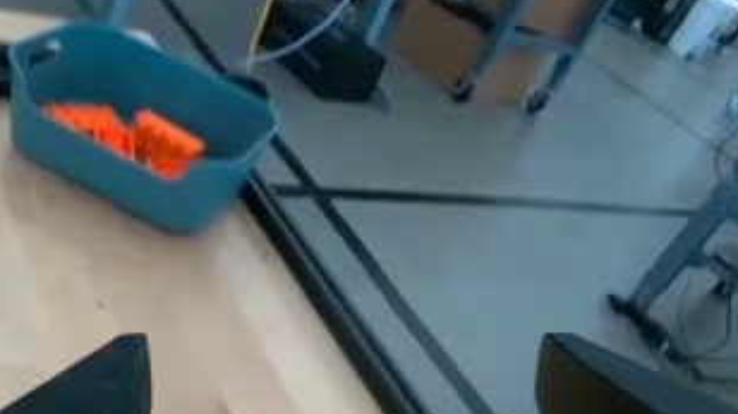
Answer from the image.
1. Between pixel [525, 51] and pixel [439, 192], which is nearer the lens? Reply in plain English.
Of pixel [439, 192] and pixel [525, 51], the one in front from the camera's view is pixel [439, 192].
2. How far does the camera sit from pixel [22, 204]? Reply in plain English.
From the lens, pixel [22, 204] is about 0.54 metres away.
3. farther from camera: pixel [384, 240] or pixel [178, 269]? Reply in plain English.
Comparing pixel [384, 240] with pixel [178, 269], the object at greater depth is pixel [384, 240].
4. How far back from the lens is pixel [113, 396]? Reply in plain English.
In camera coordinates, pixel [113, 396] has a depth of 0.08 metres.
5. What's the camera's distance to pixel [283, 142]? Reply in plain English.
Pixel [283, 142] is at a depth of 2.77 metres.
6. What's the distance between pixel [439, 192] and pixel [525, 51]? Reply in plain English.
Measured in 3D, the distance from pixel [439, 192] to pixel [525, 51] is 1.26 metres.
